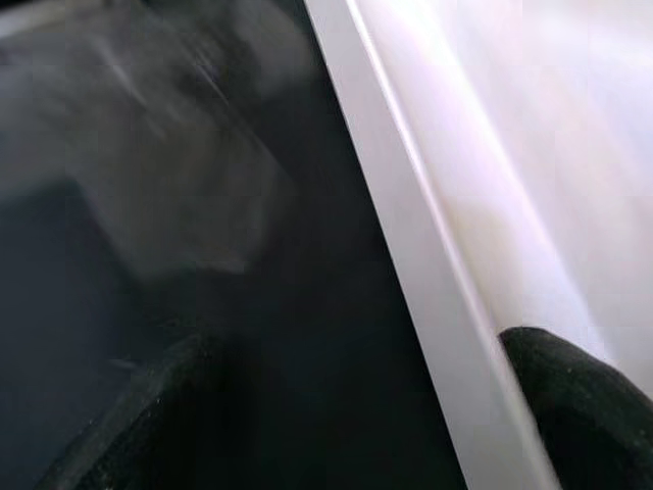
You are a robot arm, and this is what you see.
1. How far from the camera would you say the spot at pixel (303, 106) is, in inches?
Depth: 6.0 in.
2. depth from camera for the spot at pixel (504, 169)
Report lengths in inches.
The camera is 6.1 in from the spot at pixel (504, 169).
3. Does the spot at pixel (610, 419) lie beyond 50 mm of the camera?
yep
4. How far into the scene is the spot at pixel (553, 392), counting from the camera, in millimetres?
75 mm, roughly.
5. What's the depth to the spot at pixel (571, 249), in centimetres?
The depth is 13.9 cm.
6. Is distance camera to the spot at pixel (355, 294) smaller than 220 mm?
yep
